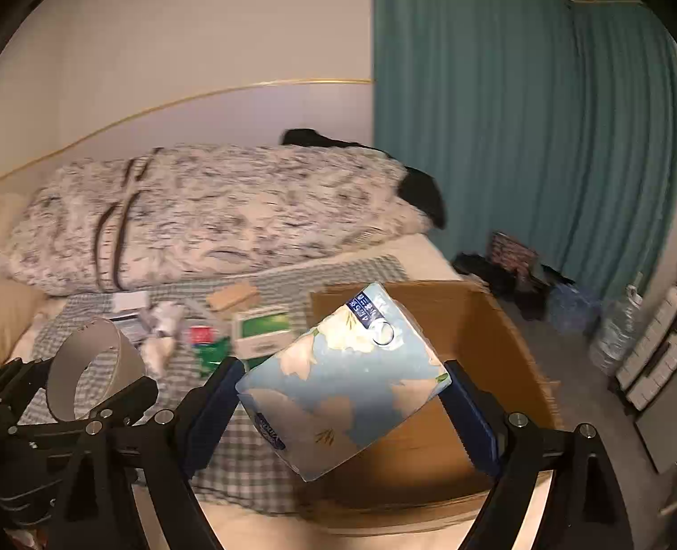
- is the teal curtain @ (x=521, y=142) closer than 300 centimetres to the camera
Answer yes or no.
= yes
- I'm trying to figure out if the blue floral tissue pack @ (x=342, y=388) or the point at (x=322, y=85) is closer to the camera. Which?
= blue floral tissue pack @ (x=342, y=388)
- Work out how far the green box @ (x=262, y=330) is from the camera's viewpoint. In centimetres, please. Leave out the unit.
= 40.3
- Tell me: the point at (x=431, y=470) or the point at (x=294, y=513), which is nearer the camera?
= point at (x=294, y=513)
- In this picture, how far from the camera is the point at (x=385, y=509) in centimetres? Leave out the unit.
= 12.4
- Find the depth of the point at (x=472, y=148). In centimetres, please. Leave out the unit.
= 135.3
